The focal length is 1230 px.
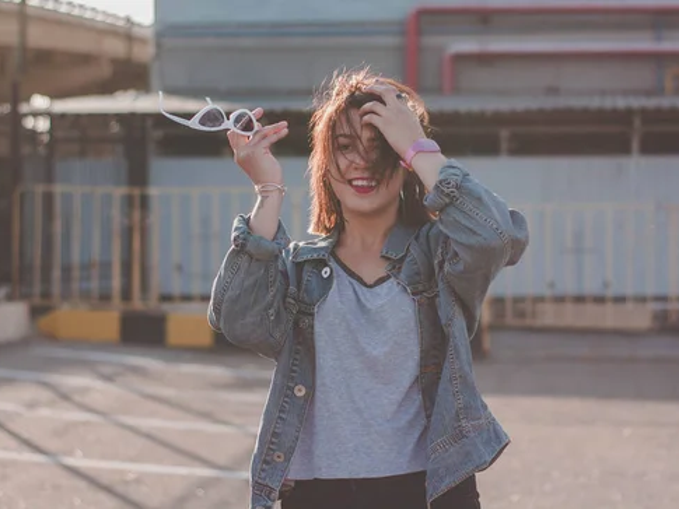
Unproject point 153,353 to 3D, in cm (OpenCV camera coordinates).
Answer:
(-167, 89, 1104)

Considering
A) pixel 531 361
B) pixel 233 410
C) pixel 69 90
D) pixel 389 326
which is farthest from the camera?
pixel 69 90

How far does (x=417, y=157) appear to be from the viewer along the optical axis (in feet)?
8.86

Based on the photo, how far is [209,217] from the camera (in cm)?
1540

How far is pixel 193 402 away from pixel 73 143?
8.92 m

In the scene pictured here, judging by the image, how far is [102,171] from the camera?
16166 millimetres

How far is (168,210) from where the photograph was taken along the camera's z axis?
1577cm

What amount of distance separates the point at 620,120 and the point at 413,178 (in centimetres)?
1334

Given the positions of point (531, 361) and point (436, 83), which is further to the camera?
point (436, 83)

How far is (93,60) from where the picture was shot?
32.8 meters

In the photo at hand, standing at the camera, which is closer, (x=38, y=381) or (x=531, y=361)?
(x=38, y=381)

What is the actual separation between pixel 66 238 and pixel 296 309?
1205 centimetres

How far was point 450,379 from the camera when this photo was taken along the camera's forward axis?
266 centimetres

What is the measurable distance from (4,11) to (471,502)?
28.1m

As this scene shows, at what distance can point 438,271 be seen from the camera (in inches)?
108

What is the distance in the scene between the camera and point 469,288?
2.73 metres

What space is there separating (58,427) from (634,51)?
1097 centimetres

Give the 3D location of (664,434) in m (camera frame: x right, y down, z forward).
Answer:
(1.95, 1.08, 7.43)

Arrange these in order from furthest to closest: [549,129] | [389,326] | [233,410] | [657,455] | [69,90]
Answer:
[69,90] → [549,129] → [233,410] → [657,455] → [389,326]

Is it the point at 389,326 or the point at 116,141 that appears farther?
the point at 116,141

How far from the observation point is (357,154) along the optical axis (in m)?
2.76

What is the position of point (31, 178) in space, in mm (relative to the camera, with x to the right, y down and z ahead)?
(-3934, -975, 15683)

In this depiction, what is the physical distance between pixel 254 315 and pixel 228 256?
15 centimetres
